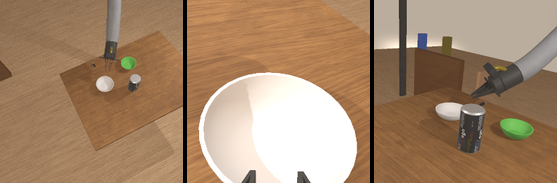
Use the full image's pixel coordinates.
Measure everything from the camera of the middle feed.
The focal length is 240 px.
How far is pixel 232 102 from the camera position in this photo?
0.670ft

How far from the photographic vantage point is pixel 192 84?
0.772 feet

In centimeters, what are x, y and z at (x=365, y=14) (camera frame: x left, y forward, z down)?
(-72.7, 199.2, -64.5)

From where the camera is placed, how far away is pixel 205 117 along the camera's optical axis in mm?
172

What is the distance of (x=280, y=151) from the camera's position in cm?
19.4

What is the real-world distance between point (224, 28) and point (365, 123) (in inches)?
8.42

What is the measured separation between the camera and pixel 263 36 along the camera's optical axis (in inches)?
12.51

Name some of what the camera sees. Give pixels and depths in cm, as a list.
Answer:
- bowl [277,137]: 20.3 cm

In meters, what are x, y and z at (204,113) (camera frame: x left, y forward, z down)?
(0.054, 0.173, 0.016)

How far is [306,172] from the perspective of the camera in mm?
183

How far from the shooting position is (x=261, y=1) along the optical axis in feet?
1.288

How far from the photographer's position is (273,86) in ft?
0.723
